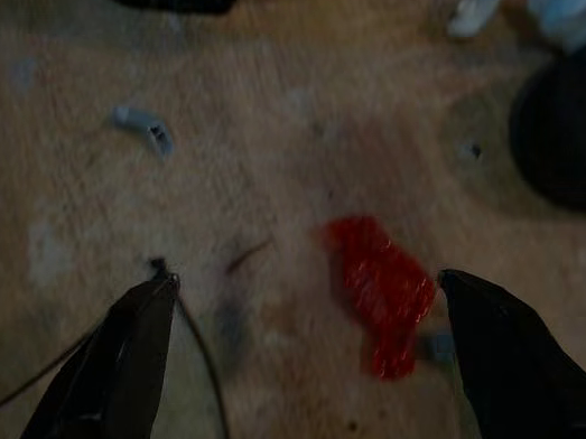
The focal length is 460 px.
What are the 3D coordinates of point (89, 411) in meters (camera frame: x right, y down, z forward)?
(-0.030, 0.028, 0.065)

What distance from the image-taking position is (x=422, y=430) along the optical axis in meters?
0.17

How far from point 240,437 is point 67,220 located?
12.1cm

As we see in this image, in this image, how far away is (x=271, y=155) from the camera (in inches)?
8.26

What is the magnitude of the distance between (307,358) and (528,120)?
0.449 feet

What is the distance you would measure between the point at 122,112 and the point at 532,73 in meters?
0.19

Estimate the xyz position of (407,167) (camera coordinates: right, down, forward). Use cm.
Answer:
(5.1, -2.3, 20.6)

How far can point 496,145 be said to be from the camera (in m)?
0.21

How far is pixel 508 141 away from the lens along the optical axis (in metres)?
0.21

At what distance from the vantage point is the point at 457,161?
0.21 meters

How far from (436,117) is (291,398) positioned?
0.456 ft

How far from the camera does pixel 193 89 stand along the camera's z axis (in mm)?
222

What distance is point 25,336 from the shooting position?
18.9cm

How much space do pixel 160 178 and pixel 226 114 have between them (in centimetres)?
4.3

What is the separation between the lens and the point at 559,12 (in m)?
0.19

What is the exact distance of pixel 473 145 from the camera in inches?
8.24

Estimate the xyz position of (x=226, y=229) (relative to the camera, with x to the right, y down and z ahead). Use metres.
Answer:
(-0.029, 0.004, 0.201)

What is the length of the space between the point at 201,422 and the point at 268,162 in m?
0.11
